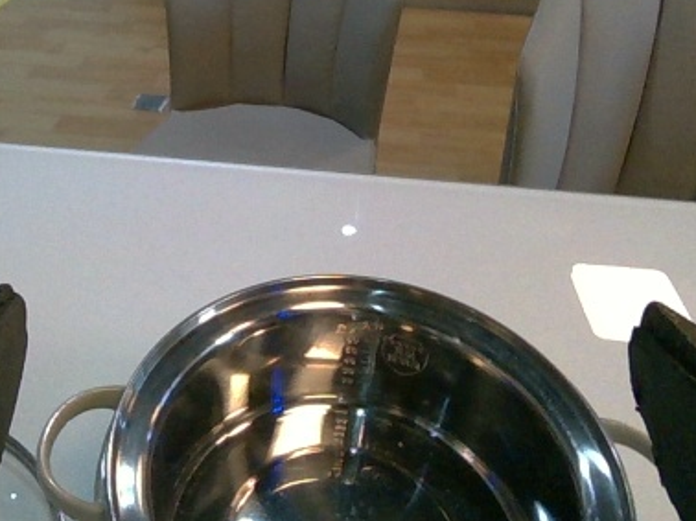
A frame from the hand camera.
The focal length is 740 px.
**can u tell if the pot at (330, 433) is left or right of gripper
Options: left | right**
right

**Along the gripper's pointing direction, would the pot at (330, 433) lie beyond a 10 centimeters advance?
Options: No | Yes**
Yes

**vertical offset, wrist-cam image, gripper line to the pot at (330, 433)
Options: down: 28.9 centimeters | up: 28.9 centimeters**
down: 28.9 centimeters

